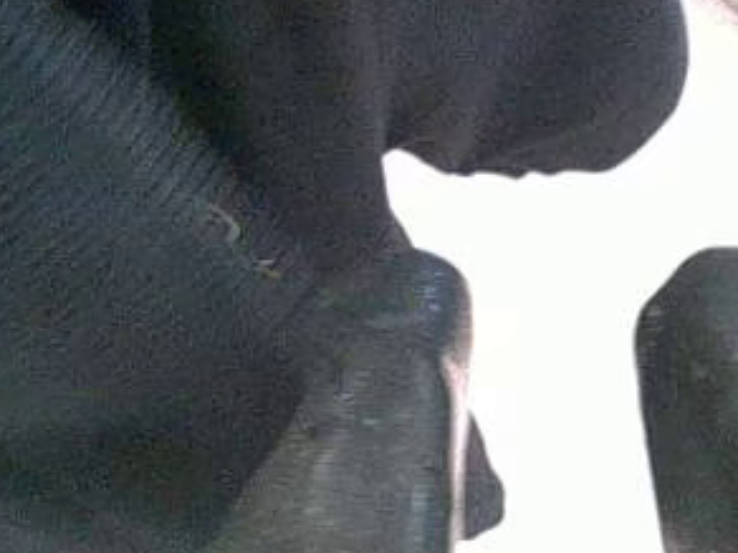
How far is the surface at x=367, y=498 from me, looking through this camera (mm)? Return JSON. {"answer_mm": 61}
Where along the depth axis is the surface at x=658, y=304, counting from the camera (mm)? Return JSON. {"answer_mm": 92}
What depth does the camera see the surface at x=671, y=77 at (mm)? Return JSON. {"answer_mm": 358}
